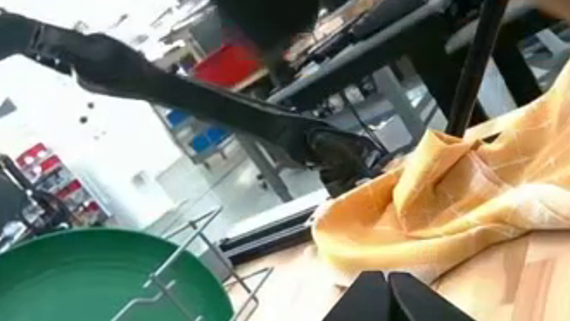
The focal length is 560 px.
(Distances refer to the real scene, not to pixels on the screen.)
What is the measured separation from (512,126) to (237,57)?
2561 mm

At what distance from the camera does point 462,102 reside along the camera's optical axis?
22.81 inches

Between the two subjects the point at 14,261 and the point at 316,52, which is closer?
the point at 14,261

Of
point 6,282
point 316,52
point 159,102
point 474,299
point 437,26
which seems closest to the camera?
point 474,299

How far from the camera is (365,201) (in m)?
0.633

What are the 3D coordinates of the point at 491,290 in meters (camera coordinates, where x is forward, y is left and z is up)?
(0.434, -0.167, -0.105)

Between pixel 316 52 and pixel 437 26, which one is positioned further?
pixel 316 52

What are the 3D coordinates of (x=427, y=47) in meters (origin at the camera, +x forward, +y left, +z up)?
(1.072, -0.276, 0.217)

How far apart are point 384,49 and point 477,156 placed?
1.829 feet

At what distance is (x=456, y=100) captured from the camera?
0.584m

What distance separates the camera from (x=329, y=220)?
0.626 m

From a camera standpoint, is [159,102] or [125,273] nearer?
[125,273]

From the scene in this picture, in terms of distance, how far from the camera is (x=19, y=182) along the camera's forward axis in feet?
10.579

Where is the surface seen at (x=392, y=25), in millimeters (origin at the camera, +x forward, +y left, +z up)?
(1067, -207, 257)

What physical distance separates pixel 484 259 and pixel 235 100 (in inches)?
13.85

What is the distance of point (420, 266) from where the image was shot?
505 mm

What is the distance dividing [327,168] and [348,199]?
9.8 cm

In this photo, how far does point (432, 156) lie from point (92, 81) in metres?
0.369

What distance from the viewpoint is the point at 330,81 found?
118.1 centimetres

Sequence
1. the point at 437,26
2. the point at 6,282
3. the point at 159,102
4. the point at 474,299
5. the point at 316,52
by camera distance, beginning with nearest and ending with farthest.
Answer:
1. the point at 474,299
2. the point at 6,282
3. the point at 159,102
4. the point at 437,26
5. the point at 316,52

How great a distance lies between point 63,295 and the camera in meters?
0.532

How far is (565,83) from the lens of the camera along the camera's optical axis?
0.530 m

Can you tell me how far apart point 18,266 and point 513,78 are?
1343 millimetres
